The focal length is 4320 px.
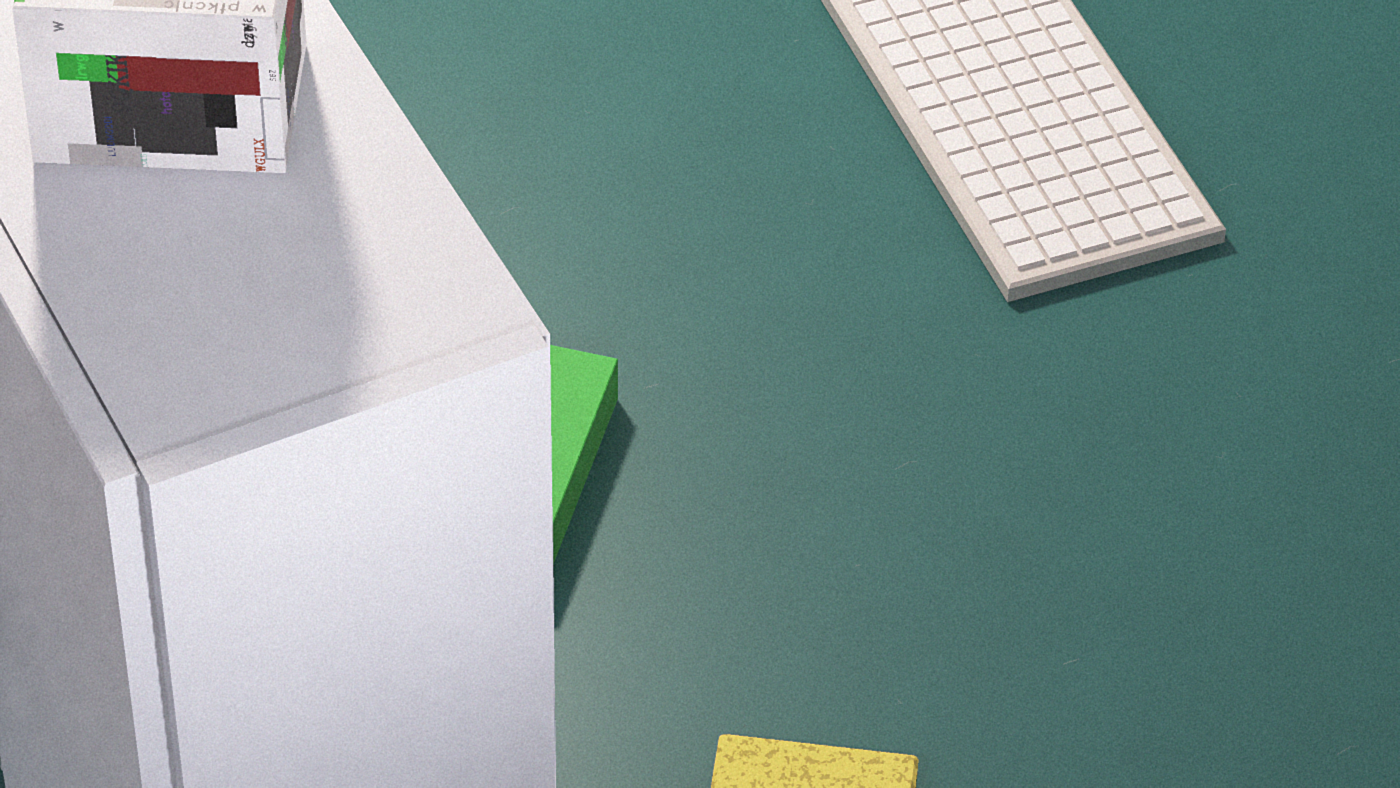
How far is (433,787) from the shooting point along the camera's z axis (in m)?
1.756

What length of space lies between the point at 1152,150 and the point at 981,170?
0.097 m

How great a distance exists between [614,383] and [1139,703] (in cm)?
32.9

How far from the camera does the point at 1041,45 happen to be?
244.6cm

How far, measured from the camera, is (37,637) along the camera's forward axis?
5.868 feet

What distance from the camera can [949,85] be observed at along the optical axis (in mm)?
2422

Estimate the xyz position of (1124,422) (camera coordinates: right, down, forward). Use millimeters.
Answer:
(223, 15, 2270)

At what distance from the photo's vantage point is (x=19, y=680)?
6.125 ft

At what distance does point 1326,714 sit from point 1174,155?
38.9cm

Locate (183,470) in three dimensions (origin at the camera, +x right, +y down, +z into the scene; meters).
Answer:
(-0.186, 0.028, 1.558)

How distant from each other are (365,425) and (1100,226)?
844 millimetres

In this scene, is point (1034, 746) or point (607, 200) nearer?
point (1034, 746)

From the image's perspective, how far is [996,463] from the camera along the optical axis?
2.248 metres

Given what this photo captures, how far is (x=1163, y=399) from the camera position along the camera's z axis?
2.281 metres

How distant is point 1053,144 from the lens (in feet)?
7.841

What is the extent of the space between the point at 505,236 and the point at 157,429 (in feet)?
2.615

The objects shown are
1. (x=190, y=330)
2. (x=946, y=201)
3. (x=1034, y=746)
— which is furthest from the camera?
(x=946, y=201)

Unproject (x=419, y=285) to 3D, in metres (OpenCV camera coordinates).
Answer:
(-0.106, -0.041, 1.625)

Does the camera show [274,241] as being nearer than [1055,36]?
Yes

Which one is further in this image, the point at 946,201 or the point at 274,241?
the point at 946,201

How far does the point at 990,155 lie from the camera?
238.3cm

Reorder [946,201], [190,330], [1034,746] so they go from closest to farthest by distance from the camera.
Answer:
[190,330] → [1034,746] → [946,201]

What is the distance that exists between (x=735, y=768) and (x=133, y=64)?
0.581 m
